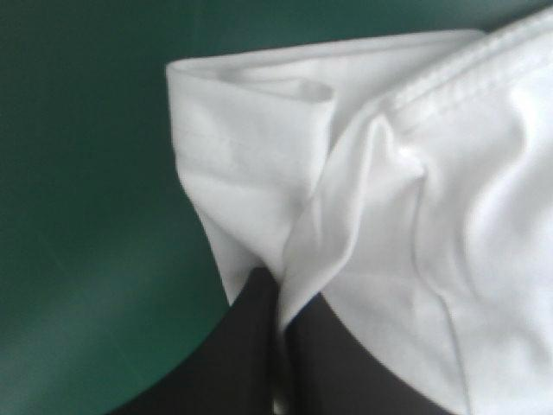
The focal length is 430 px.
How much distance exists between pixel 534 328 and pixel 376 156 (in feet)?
0.192

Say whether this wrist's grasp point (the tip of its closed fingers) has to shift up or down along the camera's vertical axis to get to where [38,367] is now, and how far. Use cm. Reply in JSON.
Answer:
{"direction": "down", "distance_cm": 3.5}

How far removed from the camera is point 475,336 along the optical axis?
11.2 centimetres

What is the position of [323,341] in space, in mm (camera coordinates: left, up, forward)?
(-9, -29, 82)

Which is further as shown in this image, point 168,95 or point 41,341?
point 41,341

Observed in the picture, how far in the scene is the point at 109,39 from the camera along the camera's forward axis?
0.356 feet

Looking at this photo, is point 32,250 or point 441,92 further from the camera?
point 32,250

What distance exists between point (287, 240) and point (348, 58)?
1.89 inches

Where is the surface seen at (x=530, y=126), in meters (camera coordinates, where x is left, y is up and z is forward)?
(-0.056, 0.013, 0.094)

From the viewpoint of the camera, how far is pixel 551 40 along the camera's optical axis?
0.289ft

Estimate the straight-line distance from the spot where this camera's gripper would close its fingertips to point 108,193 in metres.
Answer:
0.058

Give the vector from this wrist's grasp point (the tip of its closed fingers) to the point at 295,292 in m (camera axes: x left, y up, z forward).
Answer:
(-0.003, 0.007, -0.020)

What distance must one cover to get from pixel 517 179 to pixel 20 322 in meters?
0.163

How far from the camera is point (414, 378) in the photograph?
0.396ft

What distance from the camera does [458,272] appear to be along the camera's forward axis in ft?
0.349

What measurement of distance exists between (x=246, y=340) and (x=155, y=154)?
0.193ft

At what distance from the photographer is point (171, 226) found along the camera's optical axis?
12.4 cm

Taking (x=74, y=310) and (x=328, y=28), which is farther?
(x=74, y=310)

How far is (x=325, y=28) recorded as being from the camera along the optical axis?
98mm

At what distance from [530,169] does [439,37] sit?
36 millimetres

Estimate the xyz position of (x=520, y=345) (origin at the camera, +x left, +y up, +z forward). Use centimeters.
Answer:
(-6.3, -4.0, 11.0)

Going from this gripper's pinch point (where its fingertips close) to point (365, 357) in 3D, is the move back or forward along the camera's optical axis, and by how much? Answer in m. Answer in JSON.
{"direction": "back", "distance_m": 0.045}

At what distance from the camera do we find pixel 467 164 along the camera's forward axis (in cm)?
10.0

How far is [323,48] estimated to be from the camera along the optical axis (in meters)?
0.099

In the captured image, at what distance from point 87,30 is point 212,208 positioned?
0.055 metres
